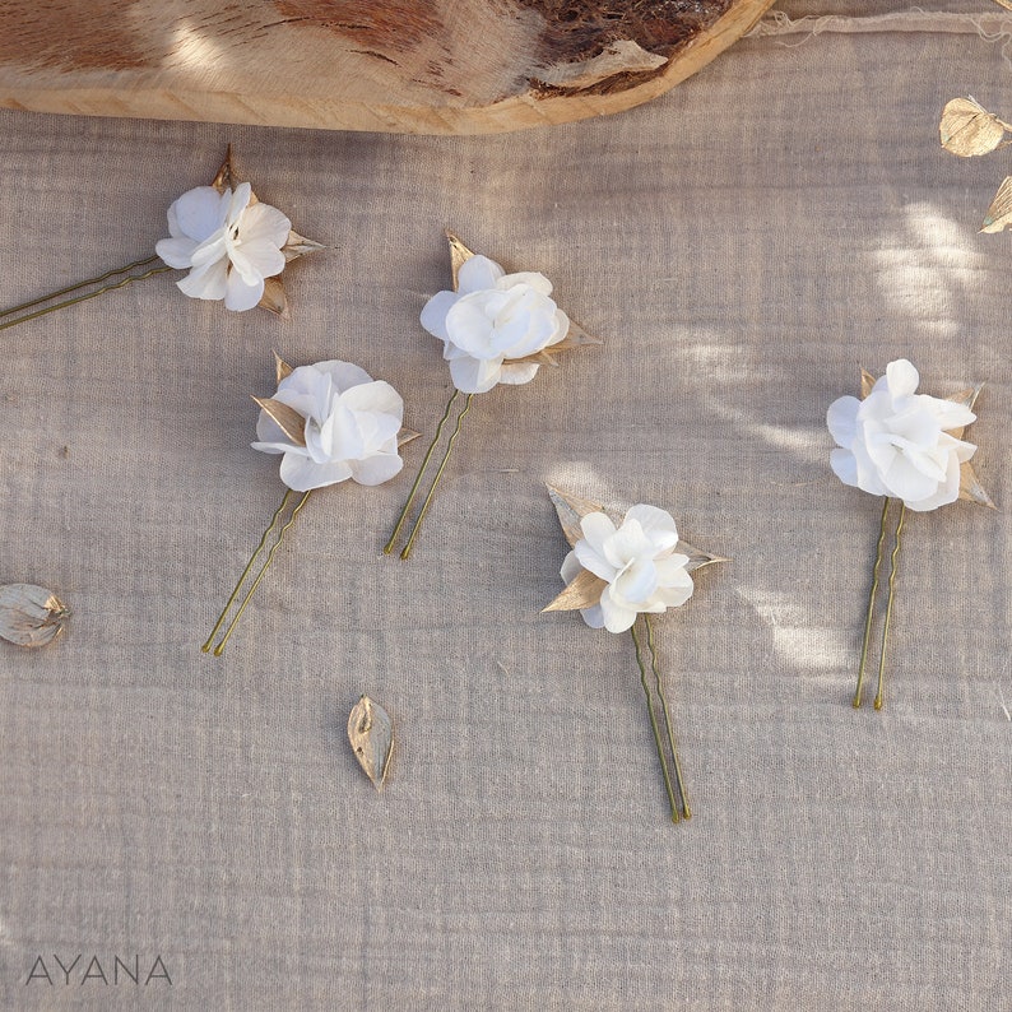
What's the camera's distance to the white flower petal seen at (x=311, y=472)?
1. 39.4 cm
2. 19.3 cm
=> 1
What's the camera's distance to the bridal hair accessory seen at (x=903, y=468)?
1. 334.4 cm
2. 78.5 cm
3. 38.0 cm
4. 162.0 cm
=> 3
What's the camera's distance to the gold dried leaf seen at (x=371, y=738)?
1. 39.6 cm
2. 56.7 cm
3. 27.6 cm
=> 1
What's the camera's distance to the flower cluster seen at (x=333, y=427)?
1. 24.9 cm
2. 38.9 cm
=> 2
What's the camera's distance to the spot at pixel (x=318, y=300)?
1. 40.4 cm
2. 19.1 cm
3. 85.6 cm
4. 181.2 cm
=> 1
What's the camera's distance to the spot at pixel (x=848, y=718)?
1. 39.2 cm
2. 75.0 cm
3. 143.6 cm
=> 1
